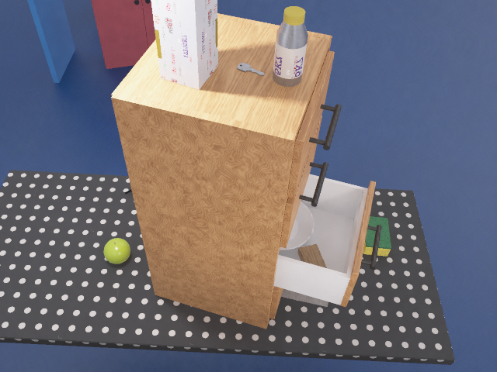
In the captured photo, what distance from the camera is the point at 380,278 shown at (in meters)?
1.225

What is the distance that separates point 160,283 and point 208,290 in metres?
0.124

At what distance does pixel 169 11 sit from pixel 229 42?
0.613 feet

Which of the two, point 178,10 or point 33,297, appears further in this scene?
point 33,297

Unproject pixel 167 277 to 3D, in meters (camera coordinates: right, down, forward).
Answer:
(-0.181, 0.206, 1.089)

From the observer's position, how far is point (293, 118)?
70.7cm

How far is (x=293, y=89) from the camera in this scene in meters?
0.752

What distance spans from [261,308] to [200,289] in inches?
5.53

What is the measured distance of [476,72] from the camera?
3.037 metres

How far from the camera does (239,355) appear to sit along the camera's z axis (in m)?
1.796

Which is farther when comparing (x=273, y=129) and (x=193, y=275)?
(x=193, y=275)

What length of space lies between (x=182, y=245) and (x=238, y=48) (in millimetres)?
397

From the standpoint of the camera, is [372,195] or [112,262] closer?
[372,195]

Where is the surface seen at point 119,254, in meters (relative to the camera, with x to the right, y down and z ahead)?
(-0.314, 0.168, 1.188)

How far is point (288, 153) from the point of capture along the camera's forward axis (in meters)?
0.696

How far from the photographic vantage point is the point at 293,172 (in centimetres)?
75.2

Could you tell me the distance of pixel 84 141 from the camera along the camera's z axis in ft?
8.232
